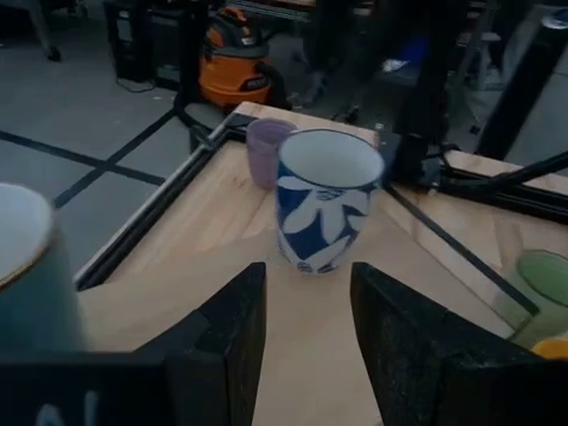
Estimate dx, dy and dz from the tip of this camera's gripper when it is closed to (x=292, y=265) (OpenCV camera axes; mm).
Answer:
(-1, 27, 236)

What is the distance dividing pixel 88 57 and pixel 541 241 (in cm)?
390.6

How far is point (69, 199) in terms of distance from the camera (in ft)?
6.542

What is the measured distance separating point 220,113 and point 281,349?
2831 mm

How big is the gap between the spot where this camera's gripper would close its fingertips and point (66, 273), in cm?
16.0

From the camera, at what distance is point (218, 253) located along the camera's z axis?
0.352 m

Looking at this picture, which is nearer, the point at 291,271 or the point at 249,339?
the point at 249,339

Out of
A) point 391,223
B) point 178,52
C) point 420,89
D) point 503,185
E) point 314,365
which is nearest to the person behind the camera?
point 314,365

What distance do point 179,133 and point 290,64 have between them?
140.3 centimetres

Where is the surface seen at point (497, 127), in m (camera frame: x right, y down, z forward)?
(1.057, -0.425, 1.898)

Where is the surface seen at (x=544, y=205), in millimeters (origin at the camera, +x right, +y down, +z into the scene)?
(496, -15, 727)

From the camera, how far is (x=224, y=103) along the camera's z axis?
2843 mm

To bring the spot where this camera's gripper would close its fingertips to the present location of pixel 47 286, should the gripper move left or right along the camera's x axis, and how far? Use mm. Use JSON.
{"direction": "left", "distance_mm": 127}

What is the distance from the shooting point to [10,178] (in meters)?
2.077

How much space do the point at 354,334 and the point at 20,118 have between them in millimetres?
3002

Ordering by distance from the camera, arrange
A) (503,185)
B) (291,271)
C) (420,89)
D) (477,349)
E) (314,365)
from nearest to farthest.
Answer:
1. (477,349)
2. (314,365)
3. (291,271)
4. (420,89)
5. (503,185)

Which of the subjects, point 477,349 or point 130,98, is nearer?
point 477,349

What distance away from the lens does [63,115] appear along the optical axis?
8.729ft

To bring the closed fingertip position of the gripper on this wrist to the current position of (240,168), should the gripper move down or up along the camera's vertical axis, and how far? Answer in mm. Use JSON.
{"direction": "up", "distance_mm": 103}

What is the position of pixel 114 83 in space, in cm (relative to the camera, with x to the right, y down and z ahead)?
(-140.2, -107.0, 314.5)

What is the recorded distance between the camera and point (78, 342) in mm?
241

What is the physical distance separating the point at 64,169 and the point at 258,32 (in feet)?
5.425

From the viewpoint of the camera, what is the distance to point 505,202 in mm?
722

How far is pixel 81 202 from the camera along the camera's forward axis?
1.982 m

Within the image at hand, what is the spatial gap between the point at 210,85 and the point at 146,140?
26.13 inches

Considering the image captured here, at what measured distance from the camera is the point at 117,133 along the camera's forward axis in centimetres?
254.8

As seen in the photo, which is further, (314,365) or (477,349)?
(314,365)
